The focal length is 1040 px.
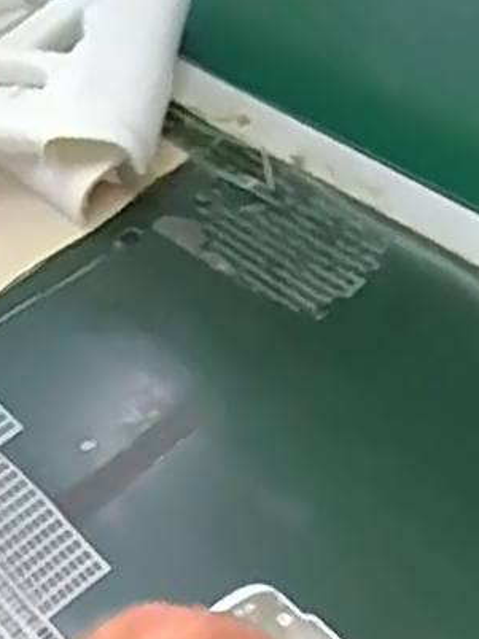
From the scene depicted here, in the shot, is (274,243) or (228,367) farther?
(274,243)

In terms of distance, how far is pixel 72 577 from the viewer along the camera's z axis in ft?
1.543

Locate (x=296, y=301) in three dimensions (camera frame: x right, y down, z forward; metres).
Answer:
(0.032, -0.010, 0.580)

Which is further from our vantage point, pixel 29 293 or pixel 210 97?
pixel 210 97

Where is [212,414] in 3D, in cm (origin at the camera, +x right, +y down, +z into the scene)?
(-1.4, 4.8, 52.4)

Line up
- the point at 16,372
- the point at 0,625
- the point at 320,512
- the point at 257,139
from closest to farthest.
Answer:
the point at 0,625
the point at 320,512
the point at 16,372
the point at 257,139

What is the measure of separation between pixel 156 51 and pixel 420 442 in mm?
318

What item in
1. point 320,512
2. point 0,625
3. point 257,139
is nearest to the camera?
point 0,625

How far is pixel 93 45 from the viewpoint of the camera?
0.665 metres

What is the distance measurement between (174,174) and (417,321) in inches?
7.45

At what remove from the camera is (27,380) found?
554 millimetres

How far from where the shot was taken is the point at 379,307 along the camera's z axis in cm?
56.7

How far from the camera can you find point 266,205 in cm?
63.0

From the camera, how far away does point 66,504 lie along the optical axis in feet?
1.621

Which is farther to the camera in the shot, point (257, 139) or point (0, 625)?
point (257, 139)

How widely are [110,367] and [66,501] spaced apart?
8.5 cm

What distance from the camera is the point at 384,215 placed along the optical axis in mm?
608

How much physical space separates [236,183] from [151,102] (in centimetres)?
7.7

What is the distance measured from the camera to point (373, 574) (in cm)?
49.4

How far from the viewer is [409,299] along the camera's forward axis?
56.7 cm

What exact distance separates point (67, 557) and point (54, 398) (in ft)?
0.317

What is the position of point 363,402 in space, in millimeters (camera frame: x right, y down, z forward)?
(63, 42, 524)

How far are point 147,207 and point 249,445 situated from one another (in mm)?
192
